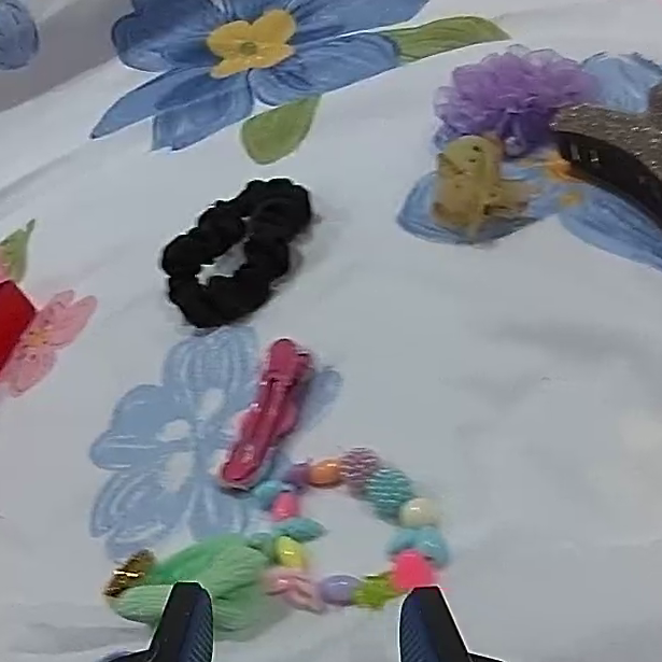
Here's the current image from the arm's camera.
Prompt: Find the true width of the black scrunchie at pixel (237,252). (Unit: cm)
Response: 8.3 cm

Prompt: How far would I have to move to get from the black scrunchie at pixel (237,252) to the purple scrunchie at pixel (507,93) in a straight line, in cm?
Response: 15.0 cm

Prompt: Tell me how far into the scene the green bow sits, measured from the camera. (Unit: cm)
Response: 19.3 cm

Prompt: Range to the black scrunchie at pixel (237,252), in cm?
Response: 30.0 cm

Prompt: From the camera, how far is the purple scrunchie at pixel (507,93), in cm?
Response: 27.2 cm

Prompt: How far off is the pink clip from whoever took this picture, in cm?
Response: 24.2 cm

